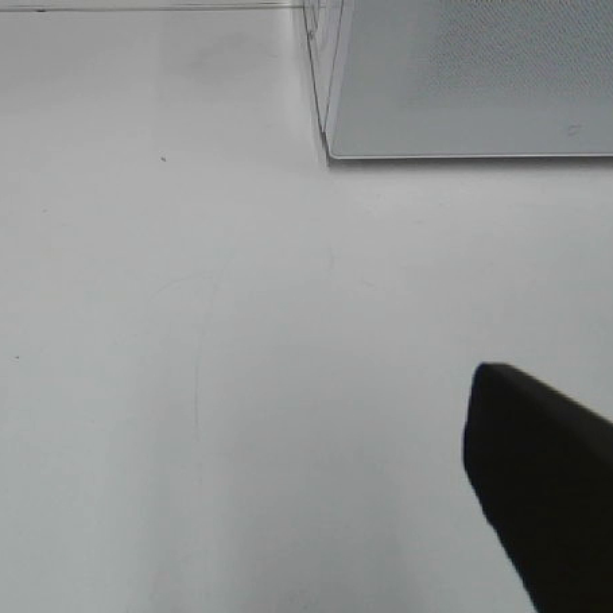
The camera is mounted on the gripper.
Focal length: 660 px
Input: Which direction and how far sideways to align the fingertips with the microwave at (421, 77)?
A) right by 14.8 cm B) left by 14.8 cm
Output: A
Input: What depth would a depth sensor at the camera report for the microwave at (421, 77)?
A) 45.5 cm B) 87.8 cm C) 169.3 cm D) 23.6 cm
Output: A
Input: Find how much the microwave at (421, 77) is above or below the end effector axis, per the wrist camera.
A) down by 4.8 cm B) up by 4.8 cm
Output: B
